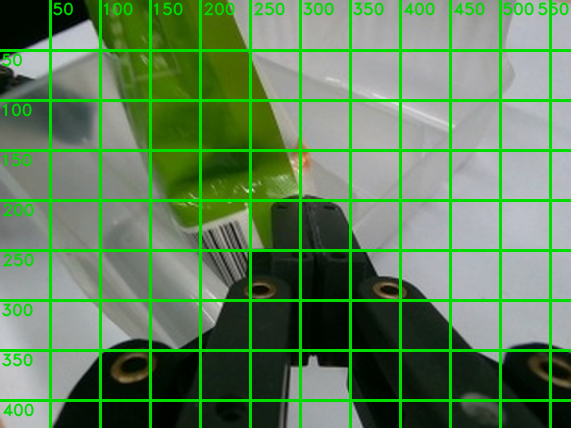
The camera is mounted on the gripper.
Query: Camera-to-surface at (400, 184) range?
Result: 0.163 m.
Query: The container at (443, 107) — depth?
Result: 0.249 m.
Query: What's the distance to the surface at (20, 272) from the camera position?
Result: 0.216 m.
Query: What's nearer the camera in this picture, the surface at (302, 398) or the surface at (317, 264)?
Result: The surface at (317, 264).
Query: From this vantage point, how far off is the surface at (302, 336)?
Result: 0.082 m.
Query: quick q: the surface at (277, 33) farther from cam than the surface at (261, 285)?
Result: Yep.
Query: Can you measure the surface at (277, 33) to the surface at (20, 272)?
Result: 0.214 m.
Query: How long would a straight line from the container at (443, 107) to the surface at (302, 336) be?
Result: 0.214 m.
